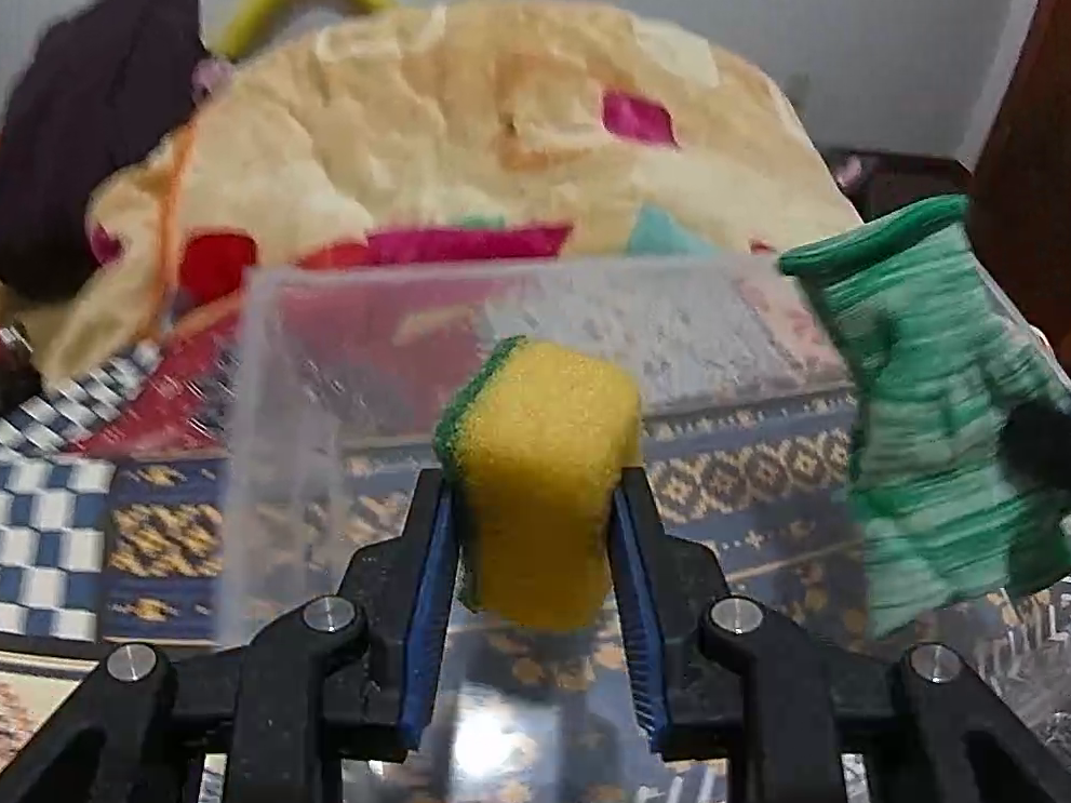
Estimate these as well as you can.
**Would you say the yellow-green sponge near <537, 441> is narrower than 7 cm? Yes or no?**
yes

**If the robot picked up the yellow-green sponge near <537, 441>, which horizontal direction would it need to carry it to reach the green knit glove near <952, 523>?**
right

